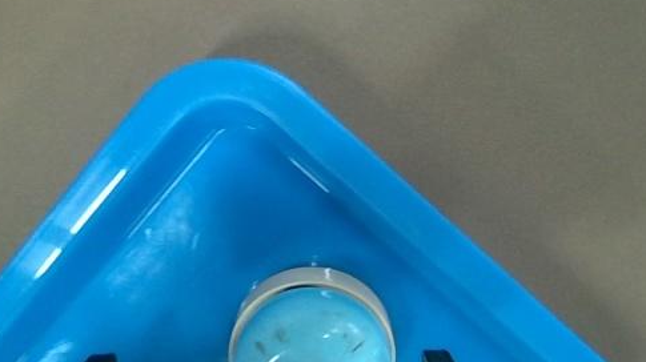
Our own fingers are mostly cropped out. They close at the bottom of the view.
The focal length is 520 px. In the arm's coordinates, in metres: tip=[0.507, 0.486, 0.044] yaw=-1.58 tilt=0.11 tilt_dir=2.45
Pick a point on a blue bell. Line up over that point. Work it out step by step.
Blue bell: pixel (313, 352)
Where the gripper would land: (272, 351)
Offset right in the image ≈ 0.014 m
Offset up in the image ≈ 0.000 m
Image right, in the arm's axes = (cos(yaw), sin(yaw)) = (cos(-1.58), sin(-1.58)) = (-0.009, -1.000)
Image up, in the arm's axes = (-sin(yaw), cos(yaw)) = (1.000, -0.009)
Move = offset right × image right + offset up × image up = 0.014 × (-0.009, -1.000) + 0.000 × (1.000, -0.009) = (0.000, -0.014) m
Target = tip + move = (0.507, 0.486) + (0.000, -0.014) = (0.507, 0.472) m
Length of the move = √(0.000² + (-0.014)²) = 0.014 m
Already lined up (within 0.02 m)? 0.014 < 0.02, so yes
